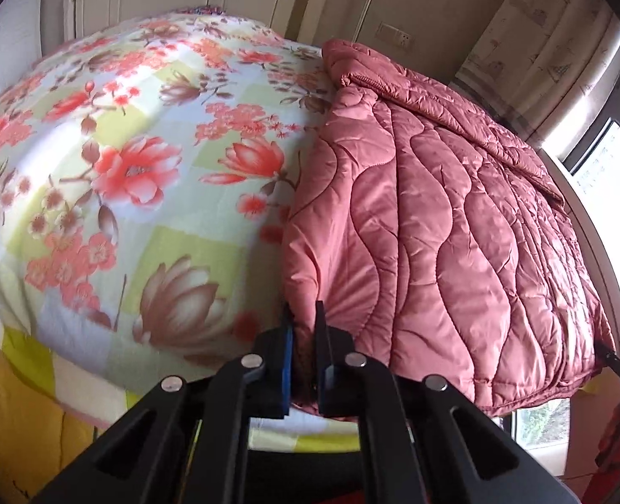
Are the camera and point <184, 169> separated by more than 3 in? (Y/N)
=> Y
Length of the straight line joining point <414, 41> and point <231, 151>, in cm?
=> 123.0 cm
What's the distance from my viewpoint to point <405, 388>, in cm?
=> 7.1 cm
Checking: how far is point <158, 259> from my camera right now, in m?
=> 0.130 m
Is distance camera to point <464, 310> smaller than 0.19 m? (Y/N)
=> Y
